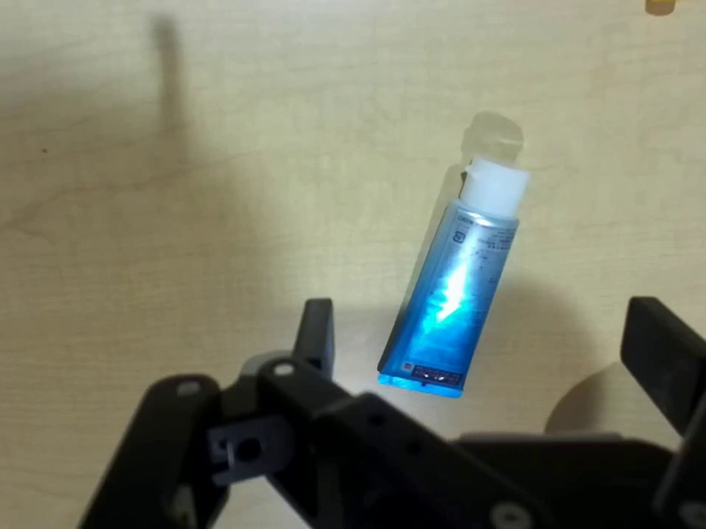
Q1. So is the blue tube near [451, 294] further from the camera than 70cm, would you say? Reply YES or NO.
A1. NO

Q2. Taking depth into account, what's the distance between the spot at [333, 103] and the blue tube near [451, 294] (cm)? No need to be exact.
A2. approx. 12cm

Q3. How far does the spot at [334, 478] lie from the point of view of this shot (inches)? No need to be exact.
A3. approx. 4in

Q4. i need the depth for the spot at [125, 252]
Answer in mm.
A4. approx. 312mm

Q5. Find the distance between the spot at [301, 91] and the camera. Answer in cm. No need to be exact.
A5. approx. 29cm

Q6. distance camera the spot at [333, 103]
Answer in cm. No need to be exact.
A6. approx. 29cm

